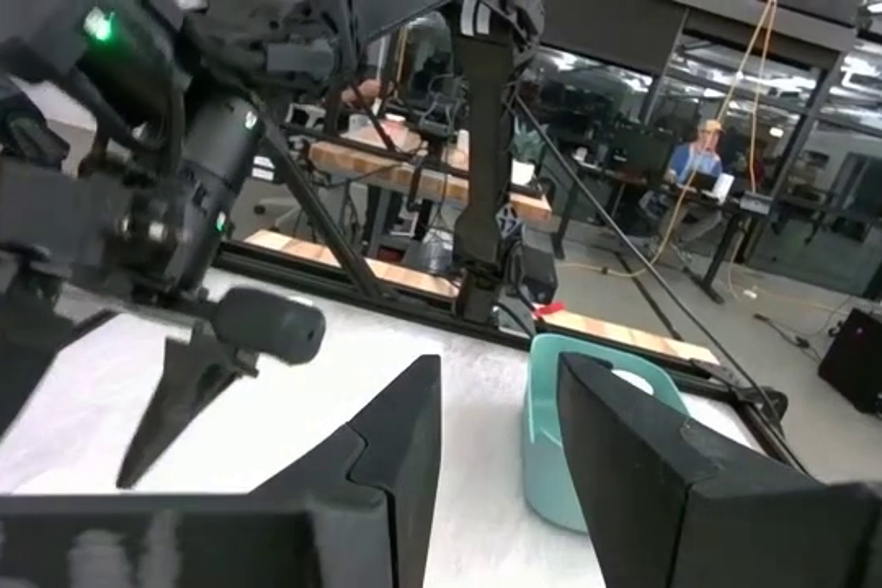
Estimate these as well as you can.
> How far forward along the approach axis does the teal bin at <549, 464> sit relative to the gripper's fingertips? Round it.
Depth-wise, along the approach, the teal bin at <549, 464> lies in front of the fingers by 9 in.
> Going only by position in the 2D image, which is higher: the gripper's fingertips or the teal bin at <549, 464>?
The gripper's fingertips are higher in the 2D image.
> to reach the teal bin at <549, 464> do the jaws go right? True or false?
true
